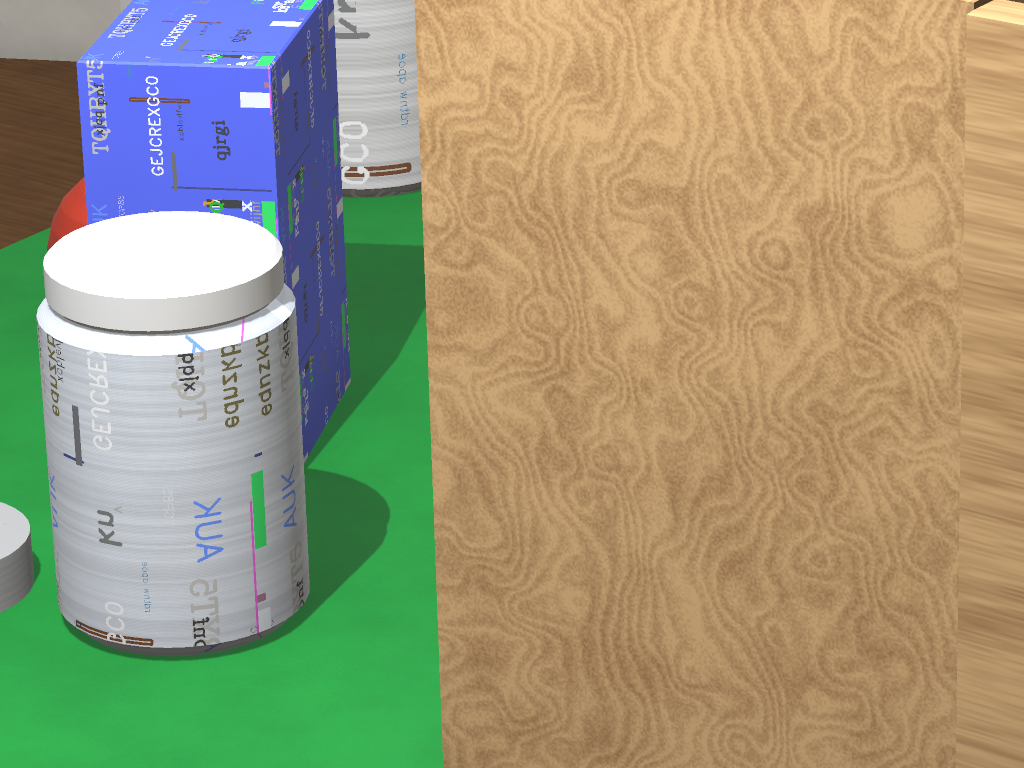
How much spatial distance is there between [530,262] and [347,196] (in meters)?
0.623

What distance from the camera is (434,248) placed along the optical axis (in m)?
1.181

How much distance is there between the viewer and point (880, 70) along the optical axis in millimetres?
1071

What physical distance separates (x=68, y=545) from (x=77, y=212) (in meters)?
0.258

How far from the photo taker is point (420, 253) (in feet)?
5.622

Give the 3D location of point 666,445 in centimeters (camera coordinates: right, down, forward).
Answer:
(4.3, 1.7, 115.4)

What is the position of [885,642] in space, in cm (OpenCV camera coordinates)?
(10.1, 7.0, 113.1)

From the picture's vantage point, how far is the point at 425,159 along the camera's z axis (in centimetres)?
117.2

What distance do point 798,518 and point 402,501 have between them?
36.6 centimetres

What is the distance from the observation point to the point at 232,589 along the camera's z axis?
1.360 m

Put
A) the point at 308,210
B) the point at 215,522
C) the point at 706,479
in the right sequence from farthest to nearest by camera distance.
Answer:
the point at 308,210 > the point at 215,522 > the point at 706,479

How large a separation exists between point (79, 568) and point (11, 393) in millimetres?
231

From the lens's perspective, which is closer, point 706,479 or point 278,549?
point 706,479

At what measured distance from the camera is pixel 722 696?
1172 mm

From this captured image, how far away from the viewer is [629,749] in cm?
119.9

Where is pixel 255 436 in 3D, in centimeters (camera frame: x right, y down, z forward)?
(-8.3, 1.7, 134.7)

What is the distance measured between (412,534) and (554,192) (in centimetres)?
32.8

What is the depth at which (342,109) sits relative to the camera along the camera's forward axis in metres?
1.758

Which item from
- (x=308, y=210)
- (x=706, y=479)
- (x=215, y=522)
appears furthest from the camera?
(x=308, y=210)

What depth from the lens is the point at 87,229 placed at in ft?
4.510

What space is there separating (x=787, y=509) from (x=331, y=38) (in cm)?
44.6

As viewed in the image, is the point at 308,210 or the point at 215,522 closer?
the point at 215,522

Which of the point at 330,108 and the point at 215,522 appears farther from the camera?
the point at 330,108
